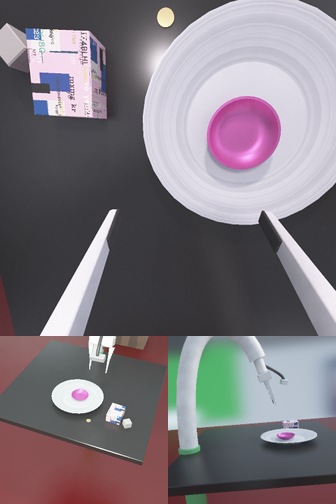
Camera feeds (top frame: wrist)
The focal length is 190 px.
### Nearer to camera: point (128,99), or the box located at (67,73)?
box located at (67,73)

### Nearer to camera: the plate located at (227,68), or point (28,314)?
plate located at (227,68)

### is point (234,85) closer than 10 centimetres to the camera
no

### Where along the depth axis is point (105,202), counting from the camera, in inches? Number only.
11

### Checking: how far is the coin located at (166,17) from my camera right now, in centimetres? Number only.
21

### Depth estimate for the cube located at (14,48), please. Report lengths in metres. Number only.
0.20

